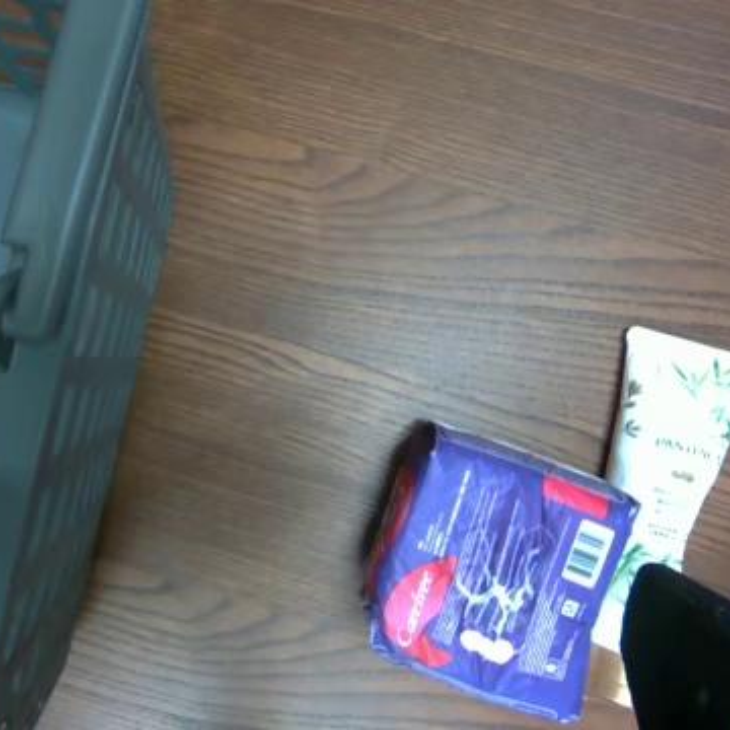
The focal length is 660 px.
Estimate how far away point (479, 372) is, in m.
0.409
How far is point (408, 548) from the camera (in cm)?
35.3
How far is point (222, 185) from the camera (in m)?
0.419
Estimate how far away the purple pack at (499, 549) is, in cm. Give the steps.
True size ≈ 13.1 cm
Endpoints: (458, 688), (528, 453)
Size in the image = √((528 - 458)² + (688 - 453)²) = 245 px
Depth = focal length · true size / size in the image = 660 · 13.1 / 245 = 35.3 cm
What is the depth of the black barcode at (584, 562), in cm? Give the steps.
True size ≈ 3.2 cm
Endpoints: (577, 583), (598, 526)
Size in the image = √((598 - 577)² + (583 - 526)²) = 61 px
Depth = focal length · true size / size in the image = 660 · 3.2 / 61 = 34.6 cm
